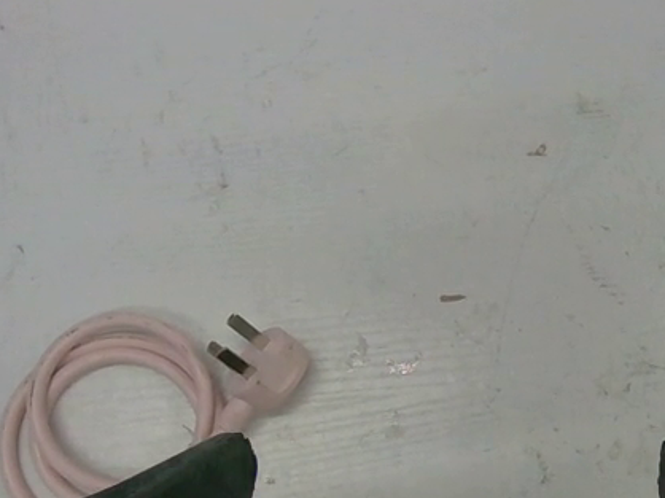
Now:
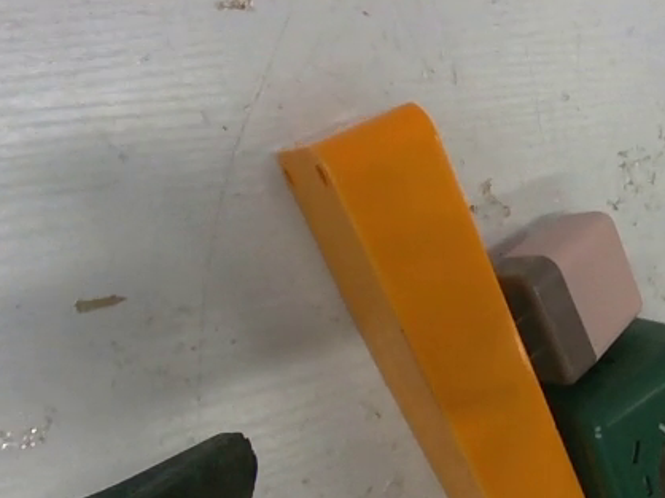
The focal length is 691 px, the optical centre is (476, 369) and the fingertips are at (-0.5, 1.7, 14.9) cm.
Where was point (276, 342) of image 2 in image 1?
[543, 334]
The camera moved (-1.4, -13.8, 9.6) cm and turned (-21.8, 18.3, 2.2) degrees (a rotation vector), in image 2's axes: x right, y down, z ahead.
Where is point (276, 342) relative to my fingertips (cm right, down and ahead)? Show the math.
Same point in image 1: (543, 334)
Lens distortion: small
Without the rotation = (543, 334) rotated by (21.8, -18.3, -2.2) degrees = (305, 46)
Disparity in y = 46 − 342 = -296 px
Pixels from centre = 46 − 369 = -323 px
Depth = (focal length × move down − pixels from centre × move ahead) / disparity = (691 × (-13.8) − (-323) × 9.6) / (-296) = (-9535.8 − (-3100.8)) / (-296) = -6435 / (-296) = 21.7 cm
Right of the camera = (x − centre x) × depth / focal length = (276 − 476) × 21.7 / 691 = -6.3 cm
Down from the camera = (y − centre y) × depth / focal length = (342 − 369) × 21.7 / 691 = -0.8 cm
Offset = (right, down, depth) − fingertips = (-6.3, -0.8, 21.7) − (-0.5, 1.7, 14.9) = (-5.8, -2.5, 6.8) cm
Between the fingers? no
